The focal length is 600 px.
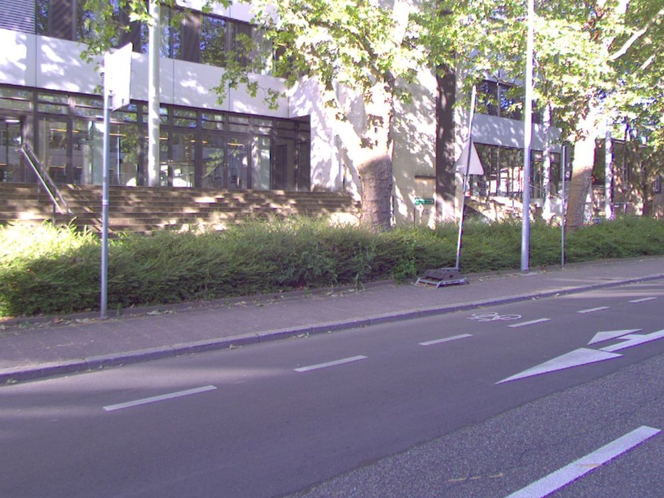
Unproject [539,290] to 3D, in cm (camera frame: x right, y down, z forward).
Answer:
(412, 76, 1215)

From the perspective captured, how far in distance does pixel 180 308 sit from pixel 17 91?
1891 cm

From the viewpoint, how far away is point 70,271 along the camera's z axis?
27.3 feet

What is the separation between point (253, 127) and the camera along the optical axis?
25.1 meters

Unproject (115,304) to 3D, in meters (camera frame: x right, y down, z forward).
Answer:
(-3.09, 0.76, 8.48)

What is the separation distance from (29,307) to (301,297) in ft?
14.0

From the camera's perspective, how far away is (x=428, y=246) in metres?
12.9

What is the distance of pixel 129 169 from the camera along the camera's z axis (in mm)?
26399

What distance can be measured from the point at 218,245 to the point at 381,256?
3.40 meters

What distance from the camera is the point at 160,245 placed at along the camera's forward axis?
9643mm

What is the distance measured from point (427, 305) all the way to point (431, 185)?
628 inches

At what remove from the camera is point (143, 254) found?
32.5 feet

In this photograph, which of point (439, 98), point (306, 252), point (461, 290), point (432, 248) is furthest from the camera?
point (439, 98)

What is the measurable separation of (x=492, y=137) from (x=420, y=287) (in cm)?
2666

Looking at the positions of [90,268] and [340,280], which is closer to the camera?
[90,268]

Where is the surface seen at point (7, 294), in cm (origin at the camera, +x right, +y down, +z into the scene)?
(-416, 56, 755)

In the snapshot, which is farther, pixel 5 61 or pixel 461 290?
pixel 5 61

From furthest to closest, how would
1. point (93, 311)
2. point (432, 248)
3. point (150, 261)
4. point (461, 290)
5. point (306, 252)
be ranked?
point (432, 248), point (461, 290), point (306, 252), point (150, 261), point (93, 311)

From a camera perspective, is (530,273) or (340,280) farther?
(530,273)

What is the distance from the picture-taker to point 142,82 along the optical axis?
21.6 m

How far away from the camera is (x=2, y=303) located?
24.8 ft

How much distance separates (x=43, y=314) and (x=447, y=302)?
20.6 ft

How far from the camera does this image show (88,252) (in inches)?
344
